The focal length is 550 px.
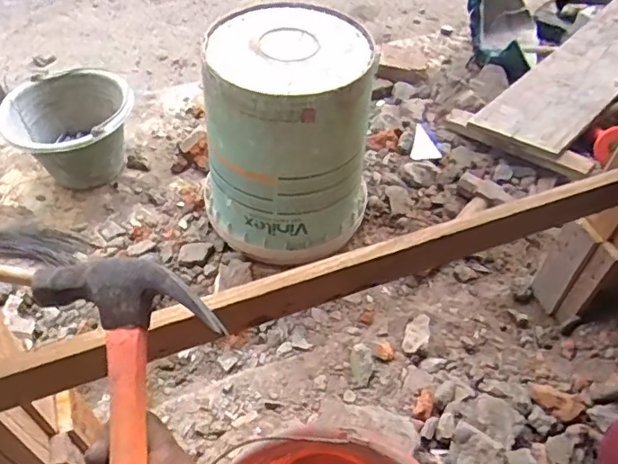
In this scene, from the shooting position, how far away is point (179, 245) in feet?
3.504

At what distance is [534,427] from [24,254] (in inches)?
36.59

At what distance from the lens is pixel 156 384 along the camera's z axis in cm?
88.4

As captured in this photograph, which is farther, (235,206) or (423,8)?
(423,8)

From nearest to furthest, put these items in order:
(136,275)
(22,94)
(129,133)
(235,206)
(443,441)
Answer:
(136,275), (443,441), (235,206), (22,94), (129,133)

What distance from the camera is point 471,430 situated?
76.3 cm

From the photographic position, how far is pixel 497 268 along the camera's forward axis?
3.504ft

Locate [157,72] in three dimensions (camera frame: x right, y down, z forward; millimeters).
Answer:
(-504, -533, 1819)

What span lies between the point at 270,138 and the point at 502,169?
23.44 inches

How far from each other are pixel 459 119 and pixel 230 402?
2.648 ft

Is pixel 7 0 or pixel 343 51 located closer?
pixel 343 51

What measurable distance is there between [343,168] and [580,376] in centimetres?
49.1

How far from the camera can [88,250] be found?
3.463 feet

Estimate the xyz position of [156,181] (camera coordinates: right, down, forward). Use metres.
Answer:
(-0.337, -0.112, 1.202)

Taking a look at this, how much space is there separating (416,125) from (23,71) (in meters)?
1.327

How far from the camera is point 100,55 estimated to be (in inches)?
72.08

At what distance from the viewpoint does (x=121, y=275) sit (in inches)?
13.27

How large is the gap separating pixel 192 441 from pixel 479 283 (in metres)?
0.597

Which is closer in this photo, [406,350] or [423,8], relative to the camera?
[406,350]

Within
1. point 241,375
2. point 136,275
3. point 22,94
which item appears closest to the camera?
point 136,275

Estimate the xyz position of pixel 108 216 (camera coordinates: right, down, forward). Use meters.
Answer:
(-0.416, -0.033, 1.128)

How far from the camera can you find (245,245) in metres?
1.039

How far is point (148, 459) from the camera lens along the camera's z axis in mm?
321
